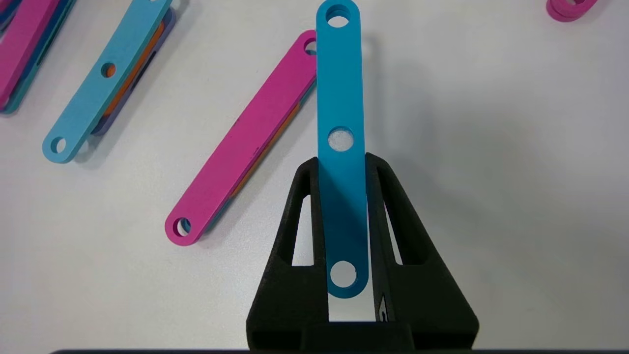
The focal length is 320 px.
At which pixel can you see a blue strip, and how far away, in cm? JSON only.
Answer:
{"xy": [341, 147], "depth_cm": 12.7}

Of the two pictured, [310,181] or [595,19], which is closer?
[310,181]

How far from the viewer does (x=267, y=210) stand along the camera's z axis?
0.539 ft

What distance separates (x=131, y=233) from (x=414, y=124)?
0.161 m

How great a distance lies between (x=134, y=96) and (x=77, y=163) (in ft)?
0.169

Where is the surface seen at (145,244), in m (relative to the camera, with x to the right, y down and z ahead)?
(-0.093, 0.034, 0.172)

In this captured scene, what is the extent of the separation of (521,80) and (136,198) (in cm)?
20.9

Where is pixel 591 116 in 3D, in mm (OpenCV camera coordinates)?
(128, -30, 148)

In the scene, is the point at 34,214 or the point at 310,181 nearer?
the point at 310,181

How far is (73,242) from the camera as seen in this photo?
0.178 meters

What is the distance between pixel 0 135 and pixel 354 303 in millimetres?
233

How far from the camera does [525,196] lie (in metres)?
0.148

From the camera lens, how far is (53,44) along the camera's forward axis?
0.199 meters

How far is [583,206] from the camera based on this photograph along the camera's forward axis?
144mm

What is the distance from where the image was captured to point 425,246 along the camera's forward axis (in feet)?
0.288

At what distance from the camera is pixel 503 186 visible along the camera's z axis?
5.89 inches

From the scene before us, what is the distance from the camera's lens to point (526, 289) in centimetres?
14.2

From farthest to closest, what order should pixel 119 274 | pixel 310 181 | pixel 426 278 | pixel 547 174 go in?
1. pixel 119 274
2. pixel 547 174
3. pixel 310 181
4. pixel 426 278
